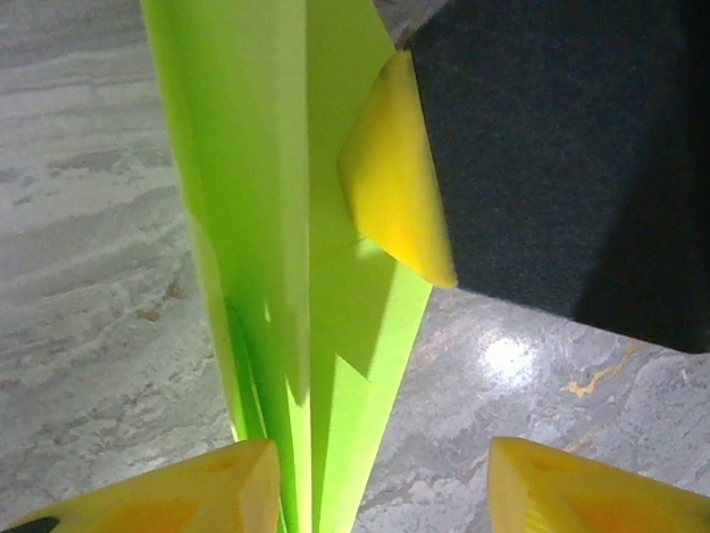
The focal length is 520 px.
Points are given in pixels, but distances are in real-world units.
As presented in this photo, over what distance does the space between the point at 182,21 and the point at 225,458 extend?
8.5cm

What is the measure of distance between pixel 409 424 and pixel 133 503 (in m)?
0.088

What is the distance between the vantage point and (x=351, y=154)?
9.9cm

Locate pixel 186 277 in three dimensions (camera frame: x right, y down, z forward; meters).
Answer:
(-0.039, 0.003, 0.122)

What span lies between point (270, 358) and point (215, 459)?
28 mm

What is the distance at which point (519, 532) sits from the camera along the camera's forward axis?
0.073 meters

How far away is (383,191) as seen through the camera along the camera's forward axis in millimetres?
87

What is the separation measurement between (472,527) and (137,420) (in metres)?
0.102

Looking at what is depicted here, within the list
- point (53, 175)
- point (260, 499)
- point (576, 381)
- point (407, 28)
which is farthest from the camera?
point (576, 381)

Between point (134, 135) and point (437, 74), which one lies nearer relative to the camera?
point (437, 74)

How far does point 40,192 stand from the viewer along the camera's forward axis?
111 millimetres

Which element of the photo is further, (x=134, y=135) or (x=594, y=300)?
(x=134, y=135)

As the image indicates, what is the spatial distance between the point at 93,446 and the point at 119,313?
0.100ft

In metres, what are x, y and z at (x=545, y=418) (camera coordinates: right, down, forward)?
(0.060, 0.048, 0.160)

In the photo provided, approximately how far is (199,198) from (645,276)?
0.293 feet

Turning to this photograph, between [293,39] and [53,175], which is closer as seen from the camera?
[293,39]

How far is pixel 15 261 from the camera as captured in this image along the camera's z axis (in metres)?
0.110

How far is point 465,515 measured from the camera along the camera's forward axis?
15.3 cm

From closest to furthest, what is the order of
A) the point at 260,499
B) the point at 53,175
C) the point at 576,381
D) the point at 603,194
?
the point at 603,194 → the point at 260,499 → the point at 53,175 → the point at 576,381

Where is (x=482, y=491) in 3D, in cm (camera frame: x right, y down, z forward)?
(3.9, 6.8, 15.5)

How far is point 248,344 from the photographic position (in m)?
0.114

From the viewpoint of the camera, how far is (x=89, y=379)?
117mm

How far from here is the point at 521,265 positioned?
0.228ft
